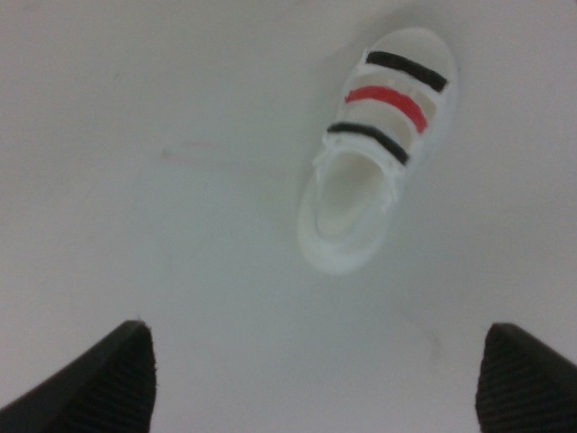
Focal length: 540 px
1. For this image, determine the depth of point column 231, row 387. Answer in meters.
Approximately 0.295 meters
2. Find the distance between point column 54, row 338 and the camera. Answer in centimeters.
Approximately 31.7 centimeters
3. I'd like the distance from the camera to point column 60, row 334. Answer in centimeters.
Approximately 31.6 centimeters
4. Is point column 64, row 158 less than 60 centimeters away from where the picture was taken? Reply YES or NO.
YES
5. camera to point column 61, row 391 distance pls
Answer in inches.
Approximately 3.3 inches
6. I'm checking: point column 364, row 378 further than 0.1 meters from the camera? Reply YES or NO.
YES
